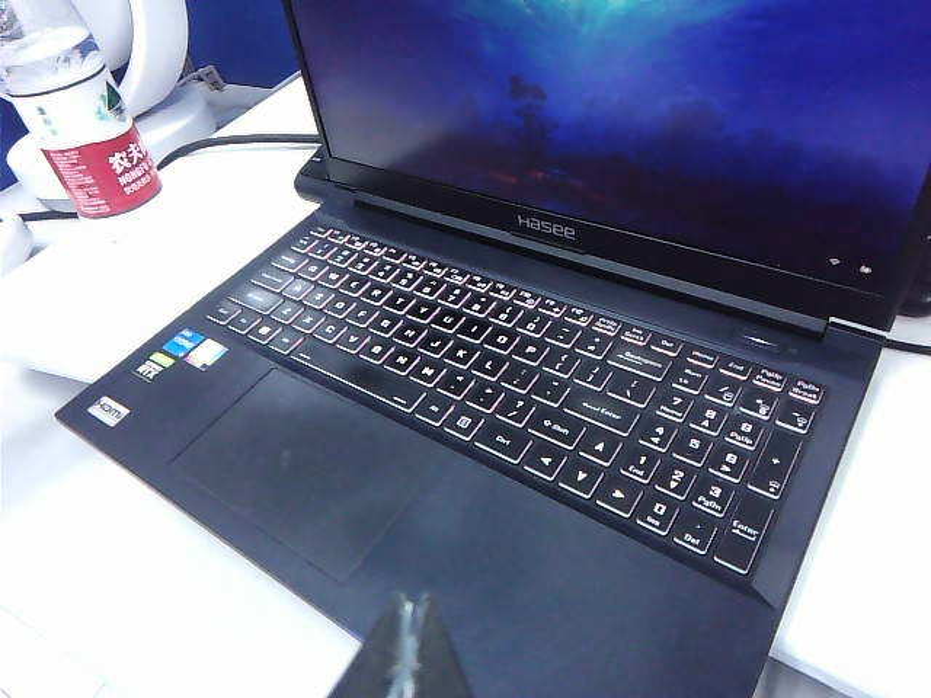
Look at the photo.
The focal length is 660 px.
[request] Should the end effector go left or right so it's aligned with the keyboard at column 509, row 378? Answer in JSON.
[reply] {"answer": "right"}
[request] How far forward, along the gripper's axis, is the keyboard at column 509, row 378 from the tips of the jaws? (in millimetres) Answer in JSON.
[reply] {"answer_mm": 214}
